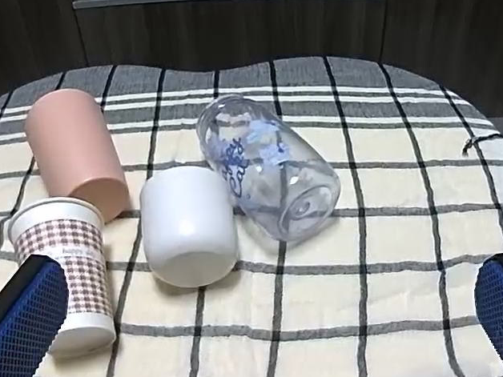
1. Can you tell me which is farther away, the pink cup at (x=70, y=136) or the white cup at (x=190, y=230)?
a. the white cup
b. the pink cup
b
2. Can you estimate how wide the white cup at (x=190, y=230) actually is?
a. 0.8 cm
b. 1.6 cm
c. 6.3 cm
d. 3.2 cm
c
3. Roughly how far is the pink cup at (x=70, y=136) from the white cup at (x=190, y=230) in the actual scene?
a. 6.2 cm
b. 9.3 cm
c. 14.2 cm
c
